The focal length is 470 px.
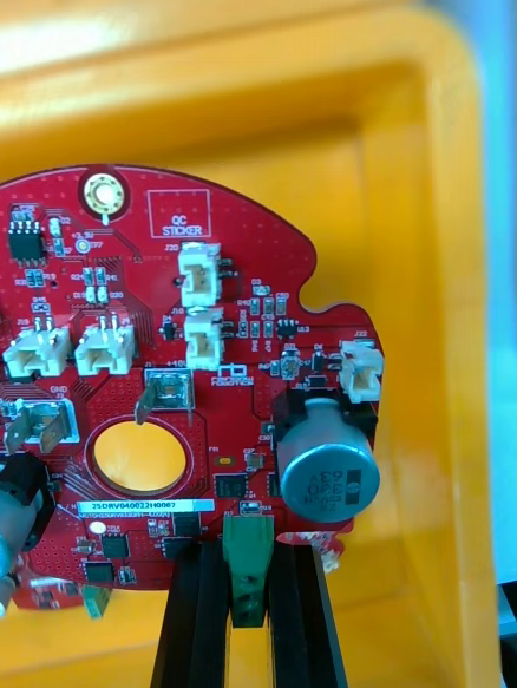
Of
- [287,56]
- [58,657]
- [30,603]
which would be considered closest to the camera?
[287,56]

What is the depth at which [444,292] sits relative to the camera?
160 millimetres

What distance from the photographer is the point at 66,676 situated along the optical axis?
0.27m

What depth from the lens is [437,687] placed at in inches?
8.98

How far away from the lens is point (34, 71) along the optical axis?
128 mm

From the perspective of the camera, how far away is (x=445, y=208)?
0.496 feet

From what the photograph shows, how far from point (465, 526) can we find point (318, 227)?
5.59 inches

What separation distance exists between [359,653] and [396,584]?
42mm

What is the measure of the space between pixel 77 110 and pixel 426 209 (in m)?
0.12

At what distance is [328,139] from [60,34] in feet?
0.36

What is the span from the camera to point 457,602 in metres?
0.20

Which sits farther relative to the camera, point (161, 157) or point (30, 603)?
point (30, 603)

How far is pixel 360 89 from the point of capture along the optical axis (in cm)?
15.3

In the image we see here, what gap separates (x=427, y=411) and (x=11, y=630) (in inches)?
10.37

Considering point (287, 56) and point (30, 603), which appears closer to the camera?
point (287, 56)

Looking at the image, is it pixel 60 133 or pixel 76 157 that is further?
pixel 76 157

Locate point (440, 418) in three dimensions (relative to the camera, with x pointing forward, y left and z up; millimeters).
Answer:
(182, -71, -29)

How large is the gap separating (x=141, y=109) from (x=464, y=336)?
13.1 centimetres

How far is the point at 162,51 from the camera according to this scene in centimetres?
12.9

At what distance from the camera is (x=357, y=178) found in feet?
0.67

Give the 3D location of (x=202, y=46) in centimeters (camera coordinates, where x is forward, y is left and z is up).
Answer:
(12.9, 1.6, 8.4)

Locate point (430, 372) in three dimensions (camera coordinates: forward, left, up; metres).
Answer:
(0.183, -0.067, -0.011)

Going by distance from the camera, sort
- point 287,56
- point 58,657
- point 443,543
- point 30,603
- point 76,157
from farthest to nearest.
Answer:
point 58,657 > point 30,603 > point 443,543 > point 76,157 > point 287,56
